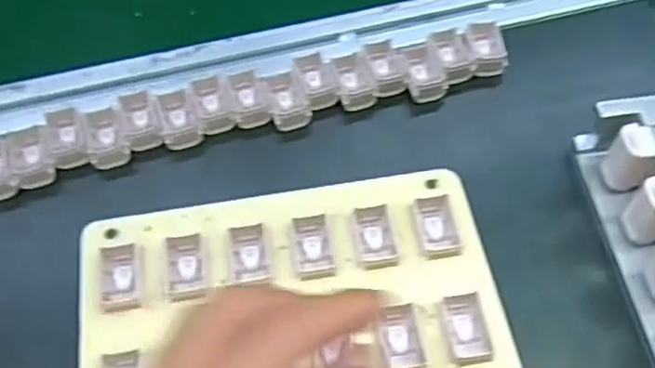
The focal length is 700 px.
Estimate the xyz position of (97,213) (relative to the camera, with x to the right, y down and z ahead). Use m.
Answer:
(-0.137, 0.017, 0.414)

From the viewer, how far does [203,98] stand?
0.422 m

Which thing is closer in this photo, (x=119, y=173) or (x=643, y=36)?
(x=119, y=173)

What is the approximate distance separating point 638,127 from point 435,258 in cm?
12.7

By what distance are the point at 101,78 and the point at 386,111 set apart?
0.593ft

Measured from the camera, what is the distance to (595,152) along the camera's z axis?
1.292 ft

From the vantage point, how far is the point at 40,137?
406mm

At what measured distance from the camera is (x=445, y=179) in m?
0.372

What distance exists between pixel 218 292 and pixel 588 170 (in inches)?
9.89

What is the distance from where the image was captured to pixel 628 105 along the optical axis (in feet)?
1.217

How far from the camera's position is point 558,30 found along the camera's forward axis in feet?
1.497

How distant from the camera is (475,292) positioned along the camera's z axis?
1.099ft

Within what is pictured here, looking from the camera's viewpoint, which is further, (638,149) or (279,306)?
(638,149)

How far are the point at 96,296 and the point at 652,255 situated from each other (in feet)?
0.925

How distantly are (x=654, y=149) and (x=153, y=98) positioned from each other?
281 mm

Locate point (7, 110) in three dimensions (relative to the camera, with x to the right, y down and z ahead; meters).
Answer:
(-0.192, -0.044, 0.419)

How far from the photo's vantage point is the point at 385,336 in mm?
331

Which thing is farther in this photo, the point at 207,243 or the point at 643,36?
the point at 643,36

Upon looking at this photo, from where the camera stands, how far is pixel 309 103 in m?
0.419

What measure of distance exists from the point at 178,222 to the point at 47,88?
0.481 ft

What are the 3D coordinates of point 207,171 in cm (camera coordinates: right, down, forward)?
(-7.3, -0.8, 42.5)

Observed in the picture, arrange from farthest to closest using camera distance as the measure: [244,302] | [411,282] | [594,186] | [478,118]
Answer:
1. [478,118]
2. [594,186]
3. [411,282]
4. [244,302]

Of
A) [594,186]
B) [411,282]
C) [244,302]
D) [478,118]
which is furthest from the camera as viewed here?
[478,118]
